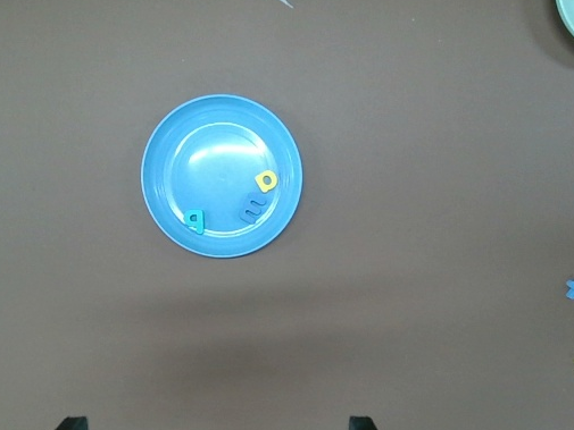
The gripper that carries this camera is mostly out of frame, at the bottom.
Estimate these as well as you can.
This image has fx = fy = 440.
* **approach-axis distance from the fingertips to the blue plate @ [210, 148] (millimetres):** 402
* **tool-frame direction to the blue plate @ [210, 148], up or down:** up
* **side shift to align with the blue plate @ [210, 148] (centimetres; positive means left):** +3.7
